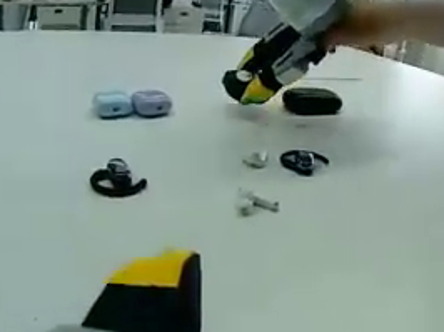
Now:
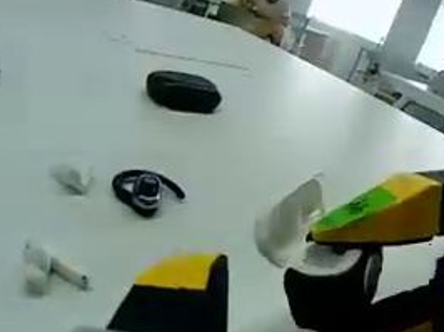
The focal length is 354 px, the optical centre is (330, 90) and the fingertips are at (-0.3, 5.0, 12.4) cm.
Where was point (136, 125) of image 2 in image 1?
[284, 127]
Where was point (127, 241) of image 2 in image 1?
[298, 187]
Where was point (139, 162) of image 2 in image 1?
[294, 146]
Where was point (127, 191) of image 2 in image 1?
[292, 161]
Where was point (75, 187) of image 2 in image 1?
[256, 164]
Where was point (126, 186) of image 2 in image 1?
[290, 159]
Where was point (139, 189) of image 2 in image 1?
[299, 159]
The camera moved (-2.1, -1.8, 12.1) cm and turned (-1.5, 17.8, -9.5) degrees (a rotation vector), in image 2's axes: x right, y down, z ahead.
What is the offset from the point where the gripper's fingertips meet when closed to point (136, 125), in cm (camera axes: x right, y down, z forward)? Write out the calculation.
Same point in image 1: (284, 127)
Lens distortion: too large to triangulate
Depth: about 27.6 cm
Right of the camera: about -17.1 cm
Down from the camera: about 3.1 cm
From the fingertips = (right, down, depth) - fingertips = (-17.1, 3.1, 27.6) - (-0.3, 5.0, 12.4) = (-16.8, -1.9, 15.2) cm
Between the fingers? no
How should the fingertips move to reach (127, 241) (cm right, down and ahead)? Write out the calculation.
Same point in image 1: (298, 187)
Lens distortion: too large to triangulate
Depth: about 15.3 cm
Right of the camera: about -10.8 cm
Down from the camera: about 8.0 cm
From the fingertips = (right, down, depth) - fingertips = (-10.8, 8.0, 15.3) - (-0.3, 5.0, 12.4) = (-10.5, 3.0, 2.9) cm
Between the fingers? no
